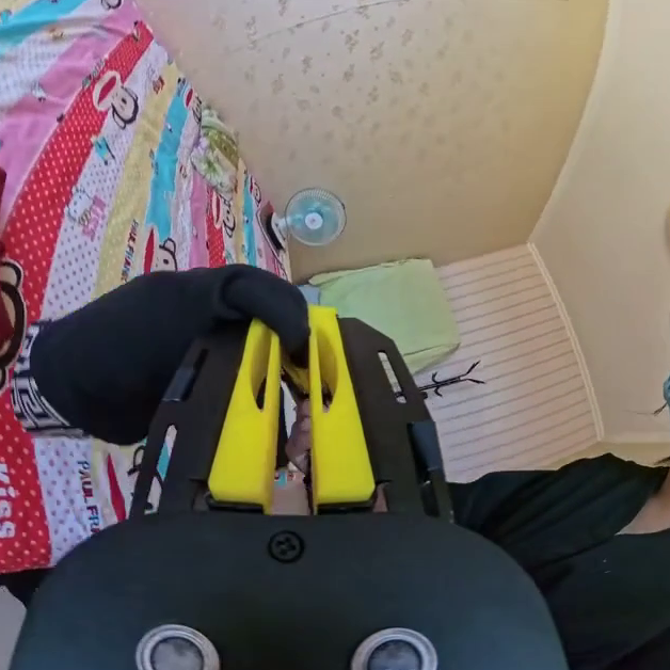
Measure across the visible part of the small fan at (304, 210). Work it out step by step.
Physical span ≈ 32.4 cm
Opposite edges: (303, 189), (306, 245)
Span in the image = √((306 - 303)² + (245 - 189)²) = 56 px
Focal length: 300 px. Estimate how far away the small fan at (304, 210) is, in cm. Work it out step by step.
Depth = focal length · physical span / span in the image = 300 · 32.4 / 56 = 173.6 cm
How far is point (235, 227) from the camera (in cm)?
127.1
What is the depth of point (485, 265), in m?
2.707
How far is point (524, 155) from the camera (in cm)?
156.4
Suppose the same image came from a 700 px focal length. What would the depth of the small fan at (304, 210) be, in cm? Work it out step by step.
Depth = focal length · physical span / span in the image = 700 · 32.4 / 56 = 405.0 cm
